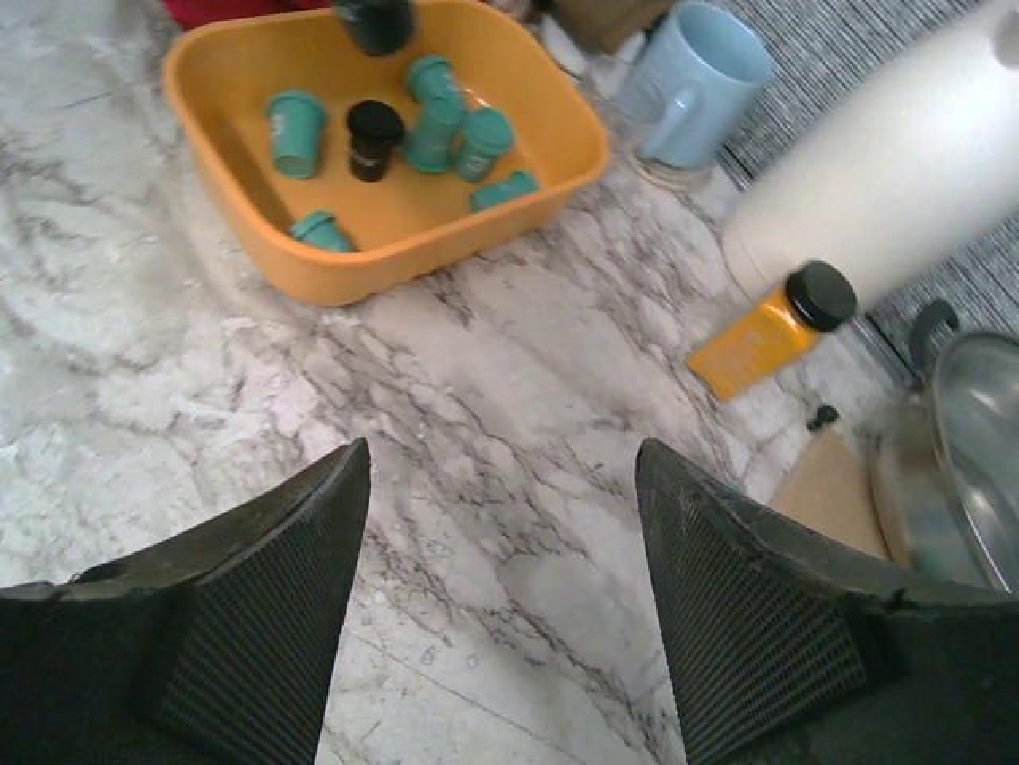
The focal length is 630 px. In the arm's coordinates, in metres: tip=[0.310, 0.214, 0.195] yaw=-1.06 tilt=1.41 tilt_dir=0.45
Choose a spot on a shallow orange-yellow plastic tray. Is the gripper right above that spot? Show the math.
Shallow orange-yellow plastic tray: at (408, 222)
Spot straight below the gripper: (361, 603)
Offset right in the picture ≈ -0.001 m
Offset up in the picture ≈ 0.230 m
Picture right, in the arm's axes = (cos(yaw), sin(yaw)) = (cos(-1.06), sin(-1.06)) = (0.489, -0.872)
Picture up, in the arm's axes = (-sin(yaw), cos(yaw)) = (0.872, 0.489)
Move = offset right * picture right + offset up * picture up = -0.001 * (0.489, -0.872) + 0.230 * (0.872, 0.489) = (0.200, 0.113) m
Target = tip + move = (0.310, 0.214) + (0.200, 0.113) = (0.510, 0.327) m
Distance to move = sqrt(0.200^2 + 0.113^2) = 0.230 m
Lined up (within 0.02 m)? 0.230 >= 0.02, so no
